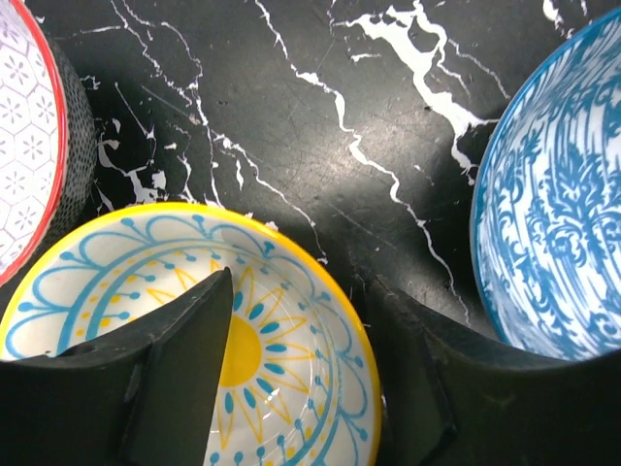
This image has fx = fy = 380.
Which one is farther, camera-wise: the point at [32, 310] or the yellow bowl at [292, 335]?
yellow bowl at [292, 335]
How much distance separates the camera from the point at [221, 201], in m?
0.163
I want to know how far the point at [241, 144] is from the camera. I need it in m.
0.160
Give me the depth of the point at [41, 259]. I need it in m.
0.113
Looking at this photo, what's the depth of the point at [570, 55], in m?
0.094
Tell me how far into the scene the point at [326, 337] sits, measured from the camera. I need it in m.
0.129
